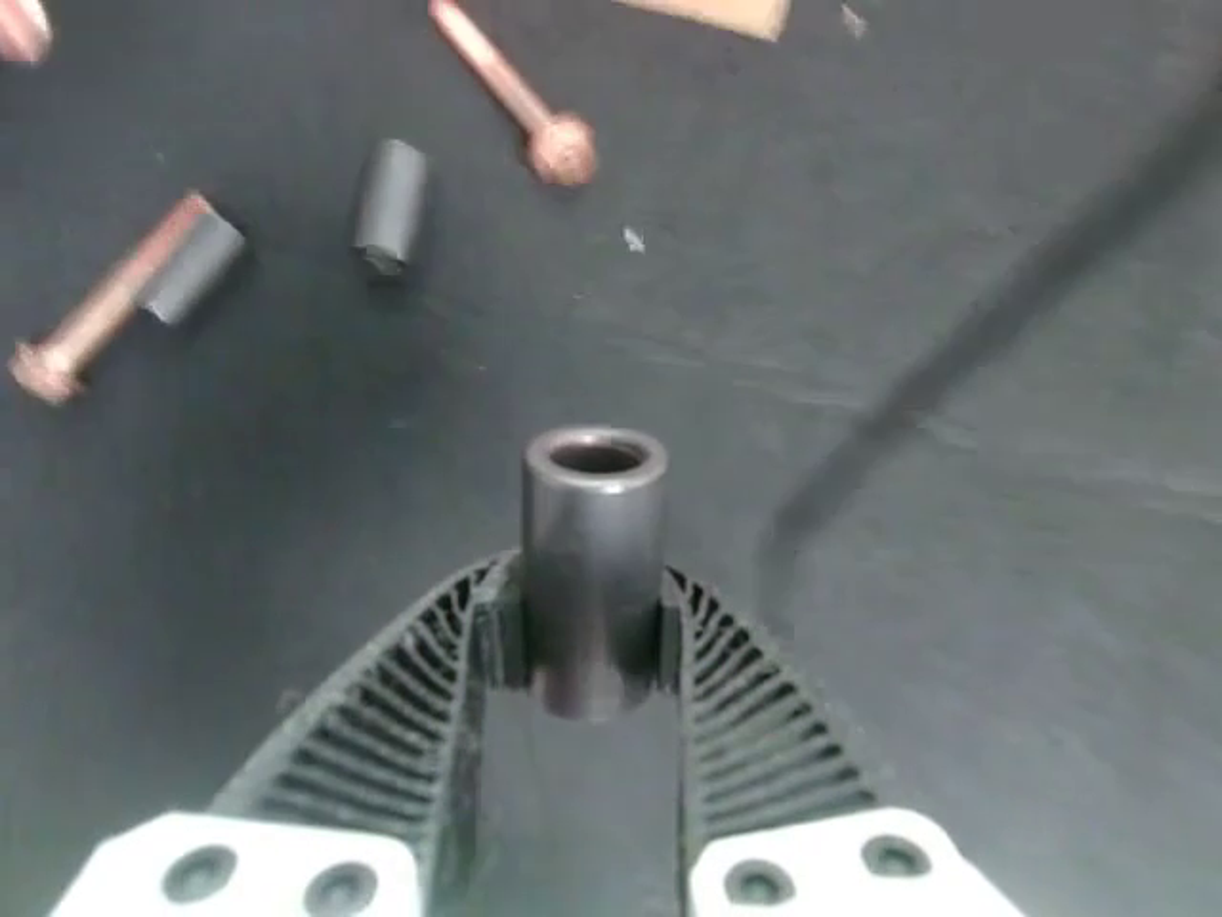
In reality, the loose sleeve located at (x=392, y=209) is 1.8 cm wide.
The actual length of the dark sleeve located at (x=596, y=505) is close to 4.1 cm.
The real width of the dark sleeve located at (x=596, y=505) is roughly 1.9 cm.
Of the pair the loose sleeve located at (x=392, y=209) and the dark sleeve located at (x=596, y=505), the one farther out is the loose sleeve.
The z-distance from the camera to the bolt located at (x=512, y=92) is 26.9 cm.
